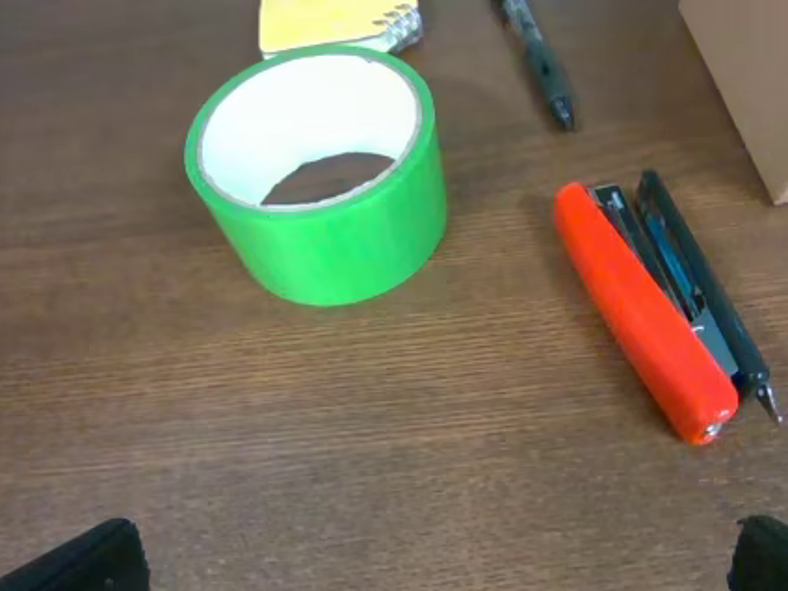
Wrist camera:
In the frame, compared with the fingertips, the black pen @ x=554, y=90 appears higher.
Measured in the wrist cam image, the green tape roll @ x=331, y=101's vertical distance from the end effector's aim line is 2 inches up.
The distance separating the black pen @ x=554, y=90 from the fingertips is 9 inches.
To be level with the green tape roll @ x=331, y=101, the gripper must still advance 8 inches.
